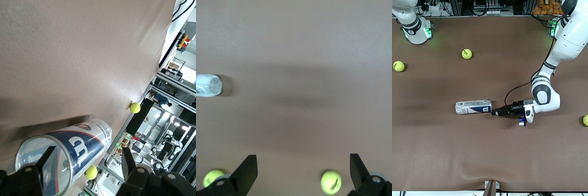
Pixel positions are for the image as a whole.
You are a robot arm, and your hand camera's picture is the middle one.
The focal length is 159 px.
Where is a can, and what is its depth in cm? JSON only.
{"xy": [200, 85], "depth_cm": 47.1}
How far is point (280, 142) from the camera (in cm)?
56.3
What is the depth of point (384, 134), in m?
0.496
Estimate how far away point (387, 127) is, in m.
0.489
